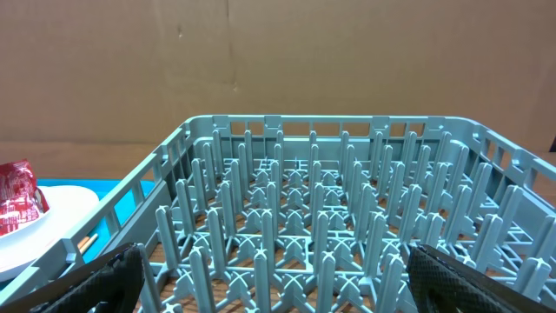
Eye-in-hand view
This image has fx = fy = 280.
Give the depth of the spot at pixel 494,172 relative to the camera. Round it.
Around 40 cm.
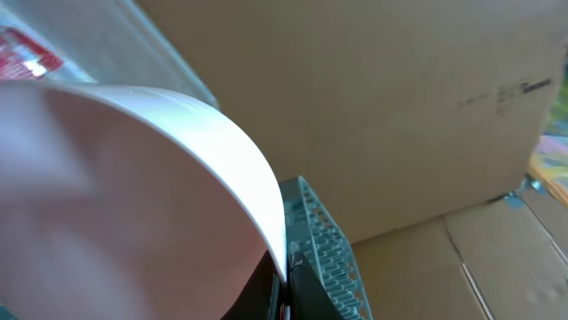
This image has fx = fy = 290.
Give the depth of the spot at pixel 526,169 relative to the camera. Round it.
Around 102 cm.
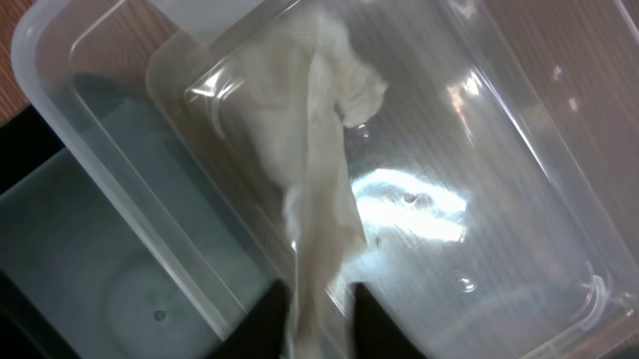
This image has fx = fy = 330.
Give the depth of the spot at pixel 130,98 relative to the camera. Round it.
Around 20 cm.
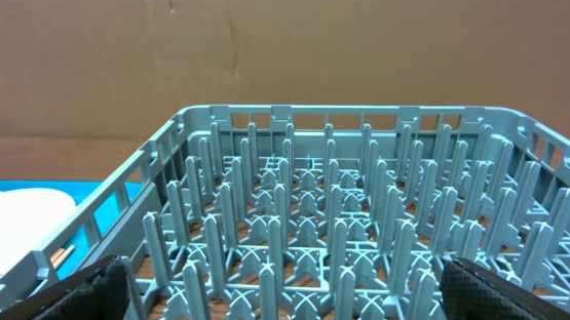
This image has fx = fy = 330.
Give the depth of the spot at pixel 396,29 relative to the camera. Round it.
Around 54 cm.
